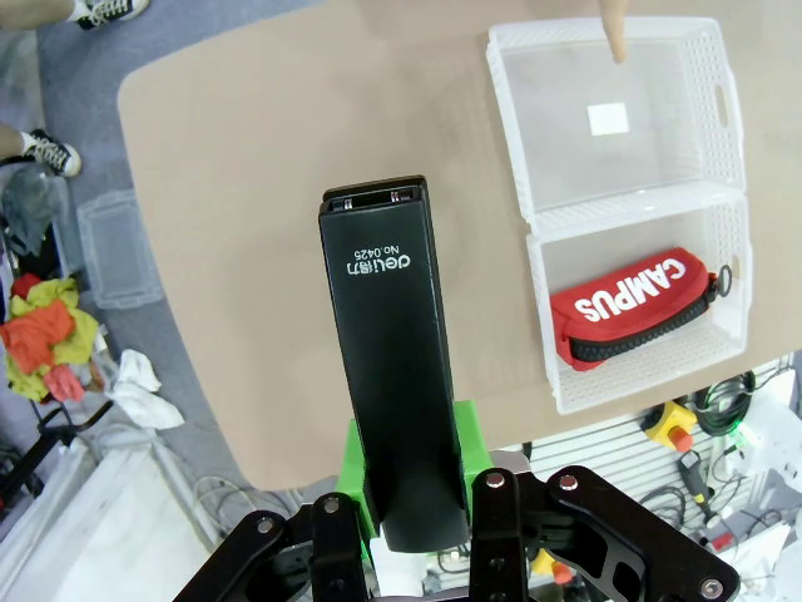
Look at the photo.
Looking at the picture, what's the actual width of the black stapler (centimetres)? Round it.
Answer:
3 cm
